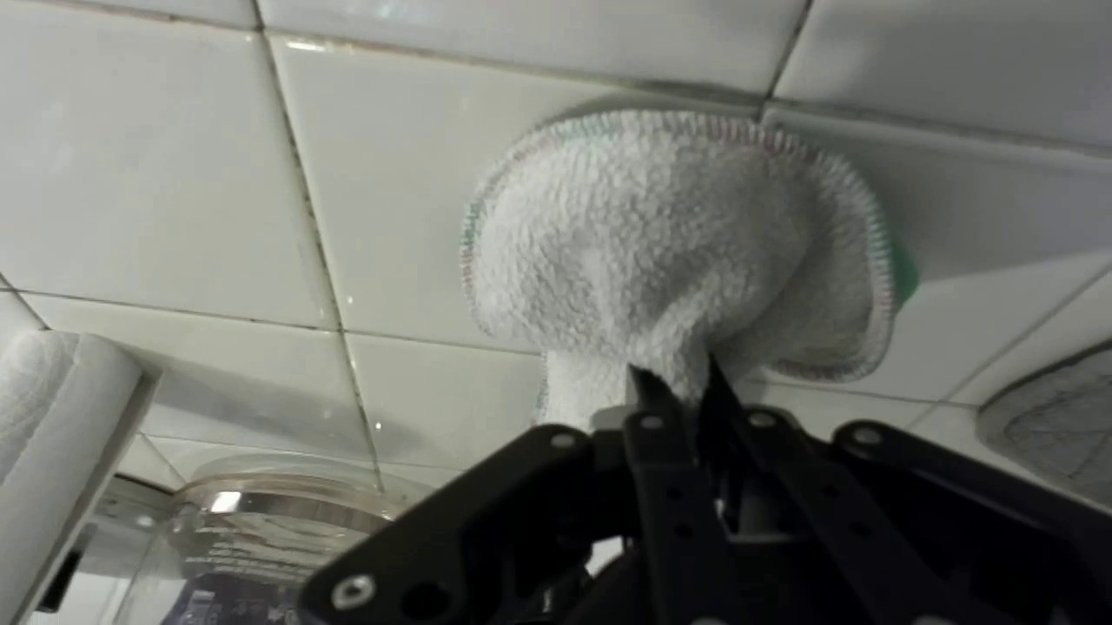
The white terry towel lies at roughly 13.8 cm from the camera.
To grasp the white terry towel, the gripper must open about 6.2 cm.
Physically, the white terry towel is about 10.3 cm in length.
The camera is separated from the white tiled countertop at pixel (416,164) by 16.3 cm.
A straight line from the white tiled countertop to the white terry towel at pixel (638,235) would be 6.3 cm long.
